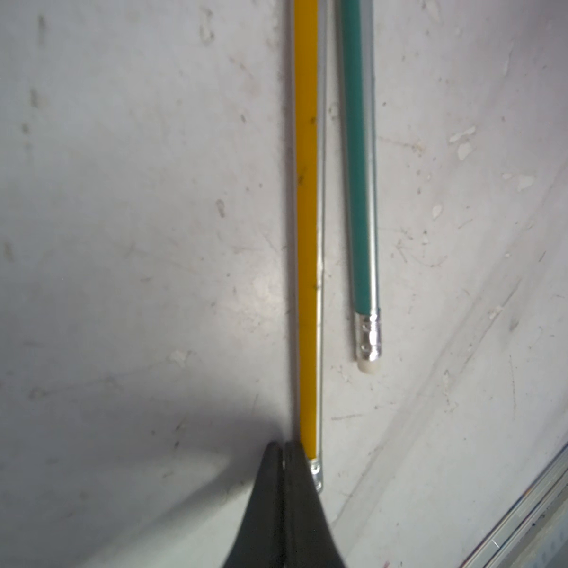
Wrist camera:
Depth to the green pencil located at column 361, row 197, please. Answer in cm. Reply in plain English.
In this image, the depth of the green pencil located at column 361, row 197 is roughly 8.1 cm.
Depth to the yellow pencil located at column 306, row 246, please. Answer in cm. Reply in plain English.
In this image, the depth of the yellow pencil located at column 306, row 246 is roughly 7.9 cm.
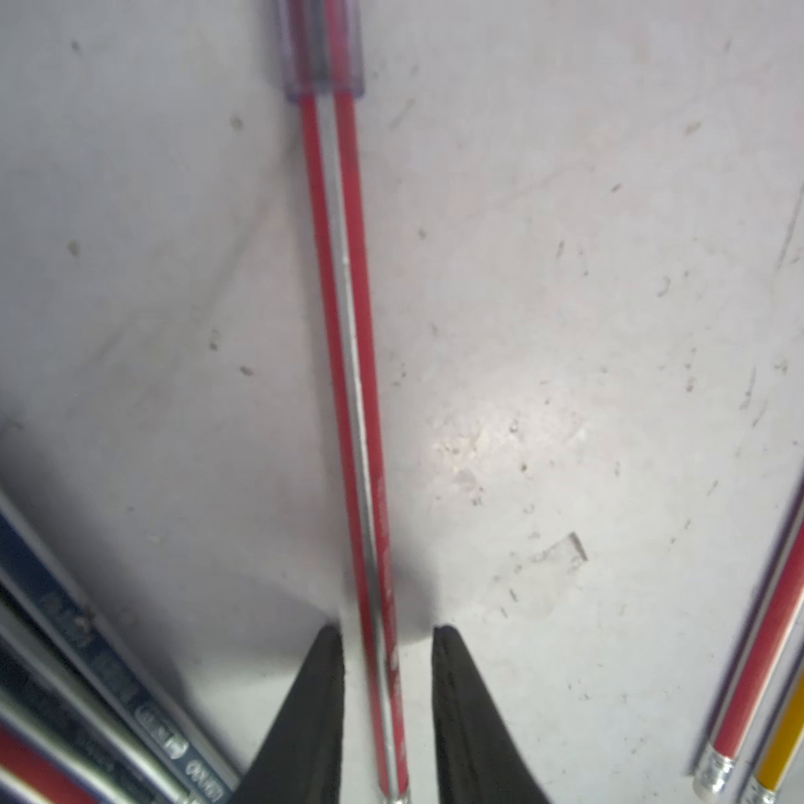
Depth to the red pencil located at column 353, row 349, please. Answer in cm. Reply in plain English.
In this image, the depth of the red pencil located at column 353, row 349 is roughly 7.5 cm.
